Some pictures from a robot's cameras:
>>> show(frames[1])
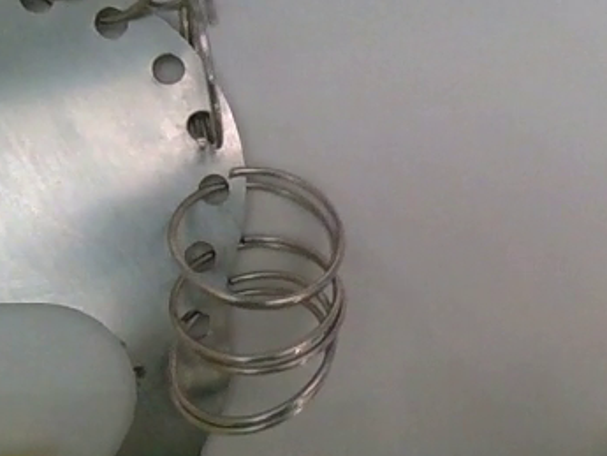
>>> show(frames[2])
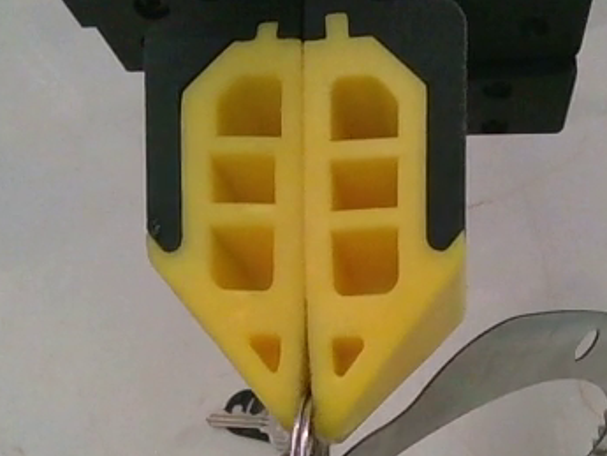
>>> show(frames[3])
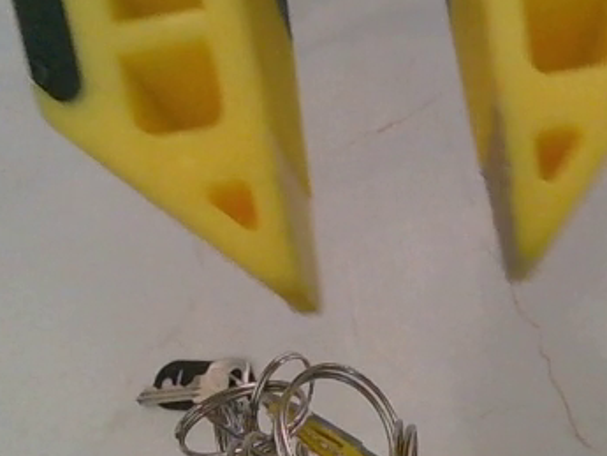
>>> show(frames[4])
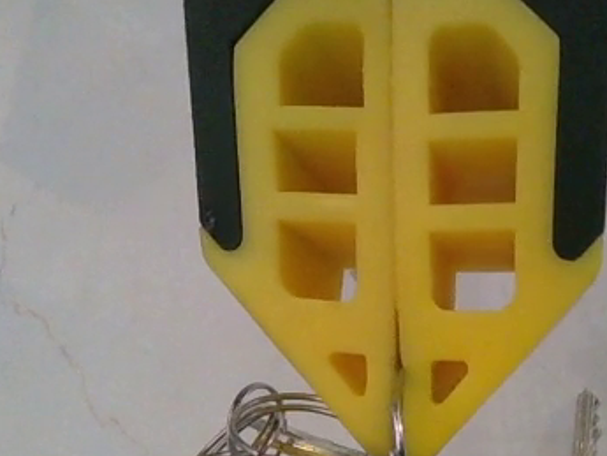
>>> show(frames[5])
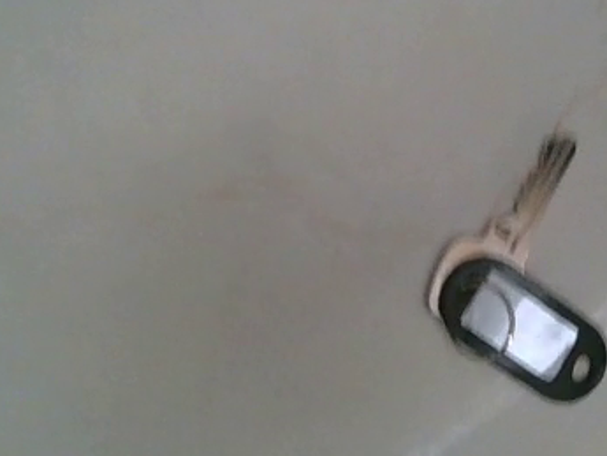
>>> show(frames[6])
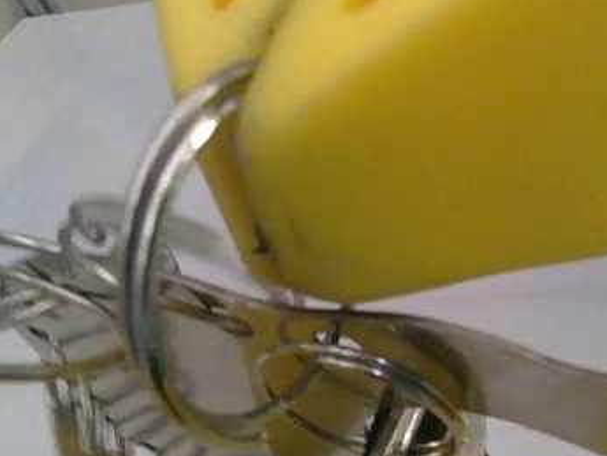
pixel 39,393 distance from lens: 39 centimeters
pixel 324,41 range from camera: 4 centimeters
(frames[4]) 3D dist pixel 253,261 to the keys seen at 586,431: 18 centimeters
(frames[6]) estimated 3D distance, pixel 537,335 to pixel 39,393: 27 centimeters
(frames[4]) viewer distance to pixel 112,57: 49 centimeters
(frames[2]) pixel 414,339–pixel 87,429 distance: 28 centimeters
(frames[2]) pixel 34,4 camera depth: 63 centimeters
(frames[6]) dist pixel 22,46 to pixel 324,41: 77 centimeters
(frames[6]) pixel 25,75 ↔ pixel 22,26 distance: 12 centimeters
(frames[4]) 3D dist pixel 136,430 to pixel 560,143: 30 centimeters
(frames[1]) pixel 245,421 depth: 10 centimeters
